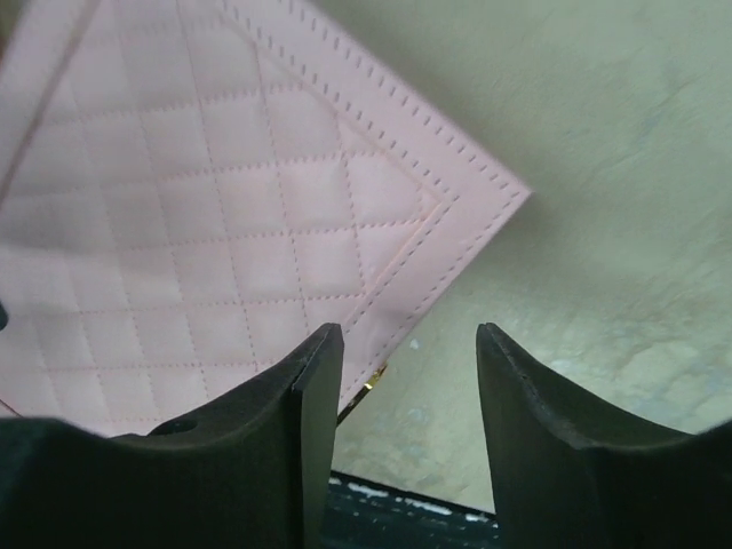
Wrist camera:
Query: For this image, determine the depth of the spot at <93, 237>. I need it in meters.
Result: 0.195 m
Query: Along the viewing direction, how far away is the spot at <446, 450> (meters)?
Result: 0.293 m
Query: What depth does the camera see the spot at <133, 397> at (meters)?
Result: 0.208 m
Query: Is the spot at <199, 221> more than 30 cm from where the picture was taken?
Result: no
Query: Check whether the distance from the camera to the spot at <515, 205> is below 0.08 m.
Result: no
